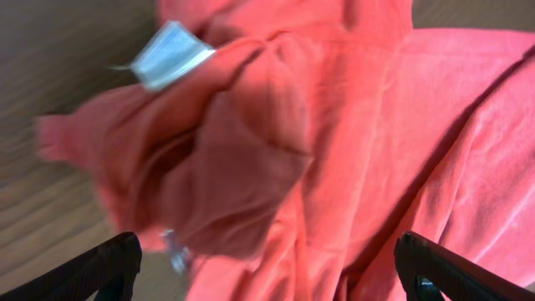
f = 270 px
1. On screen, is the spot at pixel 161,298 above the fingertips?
no
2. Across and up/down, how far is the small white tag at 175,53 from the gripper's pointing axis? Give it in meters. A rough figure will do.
0.04 m left / 0.06 m up
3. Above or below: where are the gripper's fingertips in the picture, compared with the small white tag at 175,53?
below
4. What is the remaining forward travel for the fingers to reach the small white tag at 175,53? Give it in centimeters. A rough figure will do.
~6 cm
